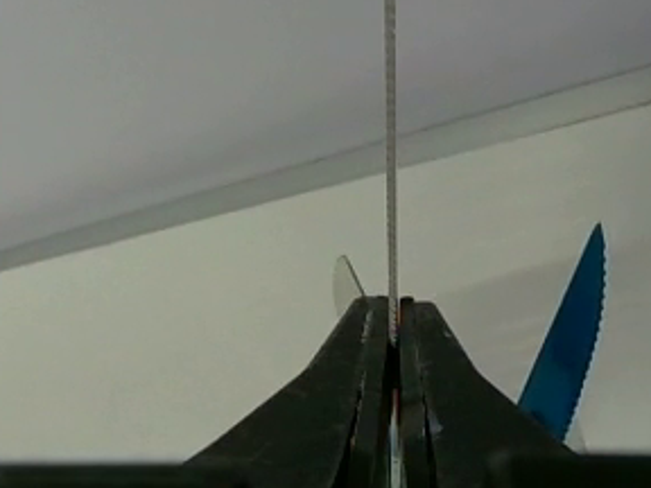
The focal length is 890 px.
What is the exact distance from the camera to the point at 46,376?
0.475m

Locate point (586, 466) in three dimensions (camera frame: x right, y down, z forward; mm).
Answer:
(10, 8, 33)

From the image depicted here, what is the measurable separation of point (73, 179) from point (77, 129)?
47 millimetres

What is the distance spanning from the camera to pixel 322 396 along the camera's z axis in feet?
0.327

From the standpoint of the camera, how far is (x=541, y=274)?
412 millimetres

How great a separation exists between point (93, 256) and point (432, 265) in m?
0.187

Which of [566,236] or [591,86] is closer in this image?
[566,236]

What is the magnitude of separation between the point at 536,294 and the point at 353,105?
130 mm

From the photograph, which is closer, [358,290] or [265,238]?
[358,290]

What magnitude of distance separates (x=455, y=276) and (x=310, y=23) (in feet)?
0.449

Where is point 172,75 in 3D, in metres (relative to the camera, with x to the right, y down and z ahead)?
(-0.068, -0.076, 0.403)

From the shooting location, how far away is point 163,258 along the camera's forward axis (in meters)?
0.479

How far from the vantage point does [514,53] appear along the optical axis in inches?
16.66

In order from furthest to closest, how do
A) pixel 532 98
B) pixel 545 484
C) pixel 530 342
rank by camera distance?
pixel 532 98
pixel 530 342
pixel 545 484

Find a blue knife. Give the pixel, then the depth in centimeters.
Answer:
(563, 346), 22.7 centimeters

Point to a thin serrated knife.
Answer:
(389,41)

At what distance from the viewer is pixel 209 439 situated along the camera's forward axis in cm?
43.5

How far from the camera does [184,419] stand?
443mm

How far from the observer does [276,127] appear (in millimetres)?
453
